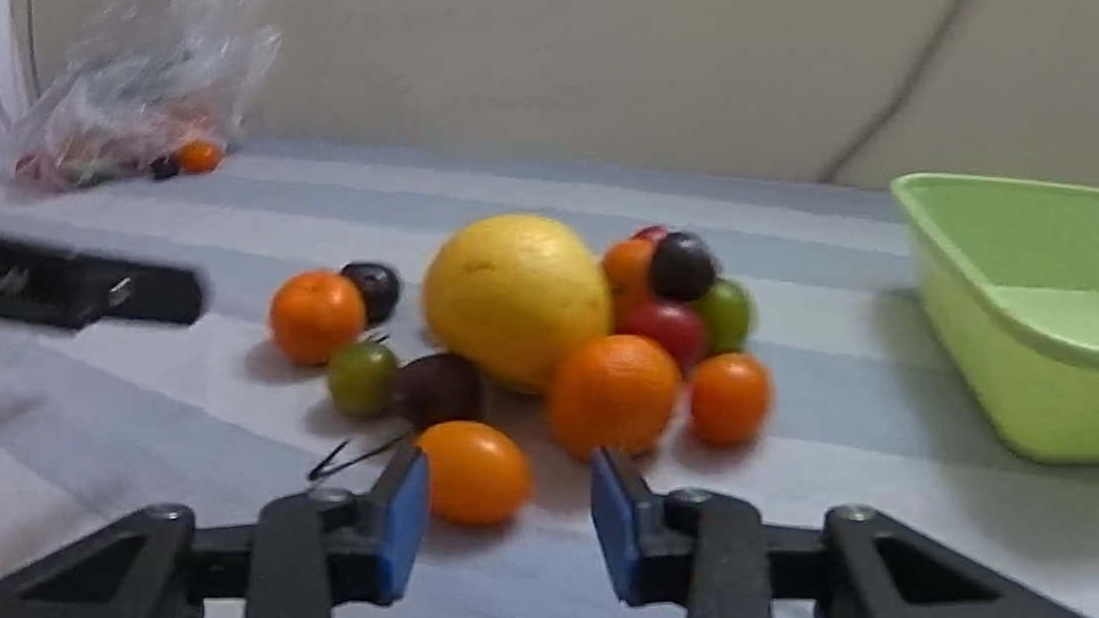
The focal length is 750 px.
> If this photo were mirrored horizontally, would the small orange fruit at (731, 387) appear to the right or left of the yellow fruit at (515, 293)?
left
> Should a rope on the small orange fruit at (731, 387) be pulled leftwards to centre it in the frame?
yes
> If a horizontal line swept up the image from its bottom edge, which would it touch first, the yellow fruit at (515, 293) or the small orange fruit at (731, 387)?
the small orange fruit
